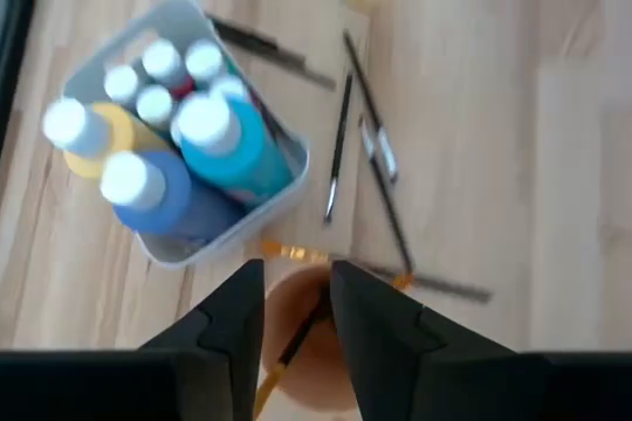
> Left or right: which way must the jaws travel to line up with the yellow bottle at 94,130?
Aligning the TCP with the yellow bottle at 94,130 requires a shift to the left.
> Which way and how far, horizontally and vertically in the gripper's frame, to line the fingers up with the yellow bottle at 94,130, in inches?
In the gripper's own frame, pointing the fingers straight at the yellow bottle at 94,130 calls for a shift of 4.1 inches to the left and 1.1 inches up.
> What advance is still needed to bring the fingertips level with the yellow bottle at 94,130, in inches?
Only counting the approach direction, the yellow bottle at 94,130 is forward of the fingertip plane by 4.5 inches.
